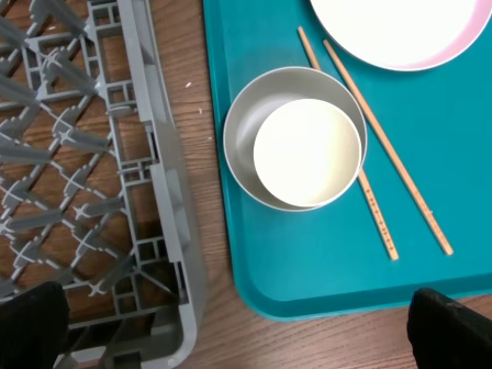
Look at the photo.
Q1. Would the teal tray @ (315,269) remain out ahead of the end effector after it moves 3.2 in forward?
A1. Yes.

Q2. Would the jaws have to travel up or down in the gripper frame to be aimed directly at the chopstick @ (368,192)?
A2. Down.

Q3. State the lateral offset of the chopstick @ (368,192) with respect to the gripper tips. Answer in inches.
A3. Right: 4.9 in.

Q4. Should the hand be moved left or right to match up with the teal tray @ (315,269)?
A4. Right.

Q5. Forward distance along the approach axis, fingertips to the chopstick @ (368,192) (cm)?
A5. 23.0 cm.

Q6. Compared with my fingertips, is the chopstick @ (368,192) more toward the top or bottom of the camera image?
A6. Top.

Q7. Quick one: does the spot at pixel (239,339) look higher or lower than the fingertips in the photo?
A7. Lower.

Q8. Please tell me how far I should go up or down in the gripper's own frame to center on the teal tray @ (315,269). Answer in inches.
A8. Down: 6.3 in.

